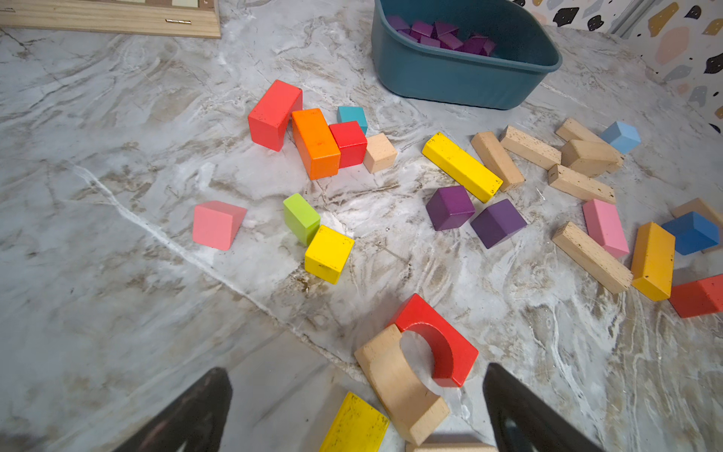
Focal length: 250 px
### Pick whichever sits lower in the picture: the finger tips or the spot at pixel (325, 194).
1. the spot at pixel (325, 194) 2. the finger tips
2

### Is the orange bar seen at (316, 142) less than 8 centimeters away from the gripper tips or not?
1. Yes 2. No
2

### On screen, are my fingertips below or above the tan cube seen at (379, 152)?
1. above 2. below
2

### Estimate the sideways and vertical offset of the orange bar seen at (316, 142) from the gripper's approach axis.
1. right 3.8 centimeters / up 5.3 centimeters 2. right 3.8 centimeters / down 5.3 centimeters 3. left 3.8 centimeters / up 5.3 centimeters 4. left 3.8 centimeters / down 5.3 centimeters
3

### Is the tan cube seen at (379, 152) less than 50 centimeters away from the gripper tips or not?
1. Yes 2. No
1

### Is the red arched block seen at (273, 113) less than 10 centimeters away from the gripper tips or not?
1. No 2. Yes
1

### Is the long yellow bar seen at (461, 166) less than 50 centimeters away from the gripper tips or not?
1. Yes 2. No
1

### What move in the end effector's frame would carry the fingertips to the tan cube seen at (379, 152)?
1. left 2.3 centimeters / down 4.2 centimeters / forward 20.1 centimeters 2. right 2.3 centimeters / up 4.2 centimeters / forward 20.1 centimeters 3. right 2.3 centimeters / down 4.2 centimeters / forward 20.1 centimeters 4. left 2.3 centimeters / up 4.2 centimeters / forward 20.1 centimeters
2

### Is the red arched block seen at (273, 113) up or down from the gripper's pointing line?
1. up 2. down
1

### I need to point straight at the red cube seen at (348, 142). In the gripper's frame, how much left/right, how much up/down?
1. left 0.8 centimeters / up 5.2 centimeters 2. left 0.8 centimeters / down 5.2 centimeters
1

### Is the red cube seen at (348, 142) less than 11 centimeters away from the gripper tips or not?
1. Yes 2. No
2

